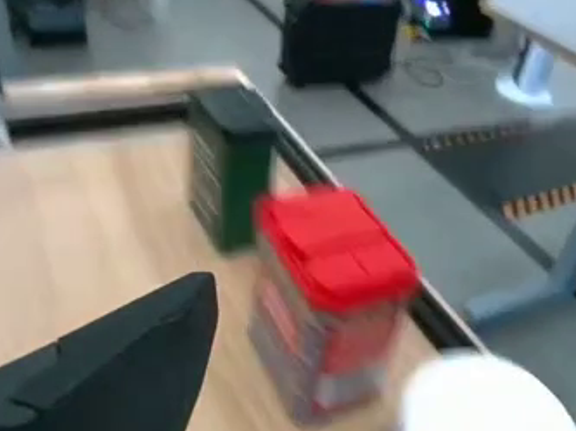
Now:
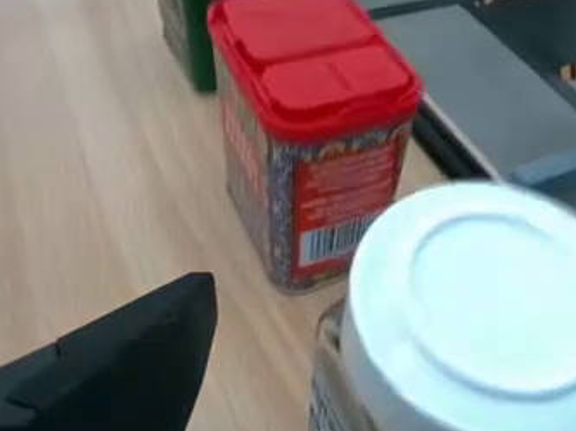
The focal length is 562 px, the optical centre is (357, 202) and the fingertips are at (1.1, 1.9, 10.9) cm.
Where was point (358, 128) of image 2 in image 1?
[374, 303]
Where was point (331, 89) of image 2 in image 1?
[356, 275]
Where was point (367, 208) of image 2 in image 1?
[374, 361]
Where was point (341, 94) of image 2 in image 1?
[364, 279]
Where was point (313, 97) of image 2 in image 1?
[345, 281]
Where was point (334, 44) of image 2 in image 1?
[354, 238]
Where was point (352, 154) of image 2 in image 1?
[367, 322]
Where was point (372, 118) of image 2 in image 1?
[384, 296]
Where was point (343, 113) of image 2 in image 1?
[365, 293]
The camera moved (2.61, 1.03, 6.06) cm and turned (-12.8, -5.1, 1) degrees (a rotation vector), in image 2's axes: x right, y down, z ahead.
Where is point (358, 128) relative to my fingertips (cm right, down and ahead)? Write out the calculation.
Same point in image 1: (374, 303)
Lens distortion: small
With the camera's turn undone = (374, 303) rotated by (12.8, 5.1, -1) degrees = (425, 176)
Parallax in x = 425 - 358 = 67 px
Pixels from centre = 425 - 357 = 68 px
Depth = (focal length · move right - pixels from centre · move ahead) / parallax = (562 · 2.61 - 68 · 6.06) / 67 = (1466.82 - 412.08) / 67 = 1054.74 / 67 = 15.7 cm
Right of the camera = (x - centre x) · depth / focal length = (358 - 357) · 15.7 / 562 = 0.0 cm
Down from the camera = (y - centre y) · depth / focal length = (128 - 202) · 15.7 / 562 = -2.1 cm
From the fingertips = (right, down, depth) - fingertips = (0.0, -2.1, 15.7) - (1.1, 1.9, 10.9) = (-1.1, -4.0, 4.8) cm
Would the fingertips close on that exact spot? no
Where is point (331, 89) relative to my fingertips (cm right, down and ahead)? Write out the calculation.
Same point in image 1: (356, 275)
Lens distortion: small
With the camera's turn undone = (356, 275) rotated by (12.8, 5.1, -1) degrees = (406, 148)
Parallax in x = 406 - 331 = 75 px
Pixels from centre = 406 - 357 = 49 px
Depth = (focal length · move right - pixels from centre · move ahead) / parallax = (562 · 2.61 - 49 · 6.06) / 75 = (1466.82 - 296.94) / 75 = 1169.88 / 75 = 15.6 cm
Right of the camera = (x - centre x) · depth / focal length = (331 - 357) · 15.6 / 562 = -0.7 cm
Down from the camera = (y - centre y) · depth / focal length = (89 - 202) · 15.6 / 562 = -3.1 cm
From the fingertips = (right, down, depth) - fingertips = (-0.7, -3.1, 15.6) - (1.1, 1.9, 10.9) = (-1.8, -5.0, 4.7) cm
Would the fingertips close on that exact spot? no
